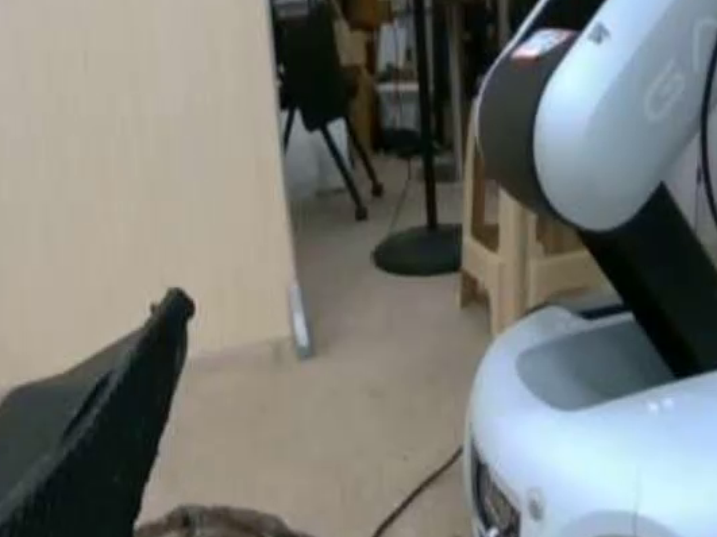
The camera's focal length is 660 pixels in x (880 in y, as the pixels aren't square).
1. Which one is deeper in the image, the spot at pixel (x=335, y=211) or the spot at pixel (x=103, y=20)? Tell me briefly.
Looks like the spot at pixel (x=335, y=211).
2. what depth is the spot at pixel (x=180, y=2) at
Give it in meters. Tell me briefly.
Around 1.51 m.
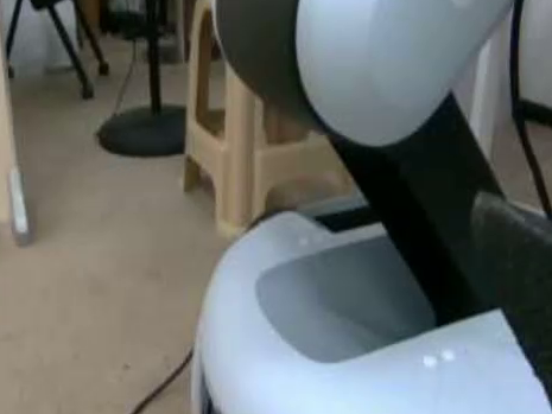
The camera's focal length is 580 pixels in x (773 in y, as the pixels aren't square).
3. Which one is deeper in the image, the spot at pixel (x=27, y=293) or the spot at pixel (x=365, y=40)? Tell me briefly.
Looks like the spot at pixel (x=27, y=293).
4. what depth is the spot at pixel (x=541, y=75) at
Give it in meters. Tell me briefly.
Around 1.91 m.
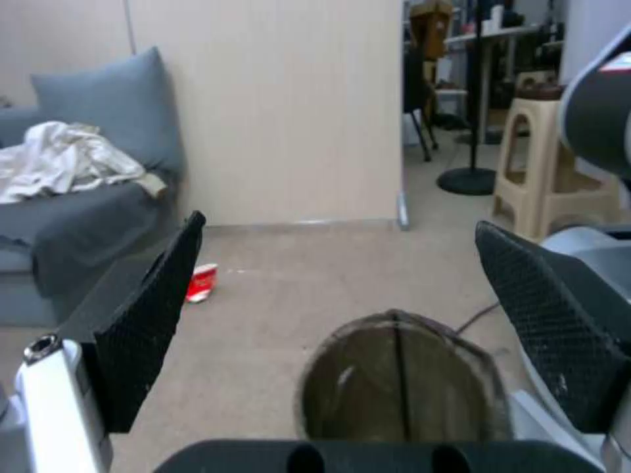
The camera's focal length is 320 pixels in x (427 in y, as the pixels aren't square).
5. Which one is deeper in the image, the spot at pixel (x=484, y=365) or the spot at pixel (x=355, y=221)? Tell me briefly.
Looks like the spot at pixel (x=355, y=221).
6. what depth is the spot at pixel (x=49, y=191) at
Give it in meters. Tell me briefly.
Around 1.23 m.
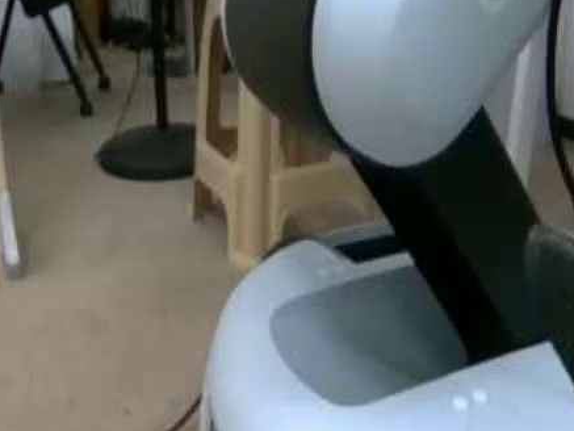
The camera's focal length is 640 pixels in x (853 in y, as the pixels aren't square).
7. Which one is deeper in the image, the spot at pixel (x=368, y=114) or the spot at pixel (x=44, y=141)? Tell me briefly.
Looks like the spot at pixel (x=44, y=141).
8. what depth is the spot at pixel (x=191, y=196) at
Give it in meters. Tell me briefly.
Around 1.63 m.
